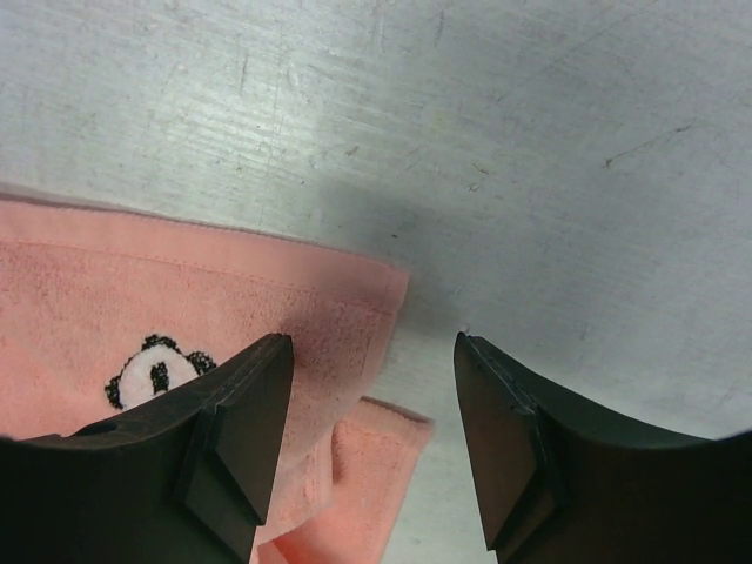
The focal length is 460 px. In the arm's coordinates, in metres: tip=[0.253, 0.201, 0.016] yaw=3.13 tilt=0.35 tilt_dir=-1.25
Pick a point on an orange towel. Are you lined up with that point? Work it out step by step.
Orange towel: at (123, 304)
Going straight down, the gripper lands at: (368, 319)
Gap right in the image ≈ -0.089 m
Gap up in the image ≈ -0.001 m
Image right, in the arm's axes = (cos(yaw), sin(yaw)) = (cos(3.13), sin(3.13)) = (-1.000, 0.012)
Image up, in the arm's axes = (-sin(yaw), cos(yaw)) = (-0.012, -1.000)
Move = gap right × image right + gap up × image up = -0.089 × (-1.000, 0.012) + (-0.001) × (-0.012, -1.000) = (0.089, 0.000) m
New position = tip + move = (0.253, 0.201) + (0.089, 0.000) = (0.342, 0.201) m
Length of the move = √(0.089² + 0.000²) = 0.089 m
Lined up (within 0.02 m)? 0.089 ≥ 0.02, so no
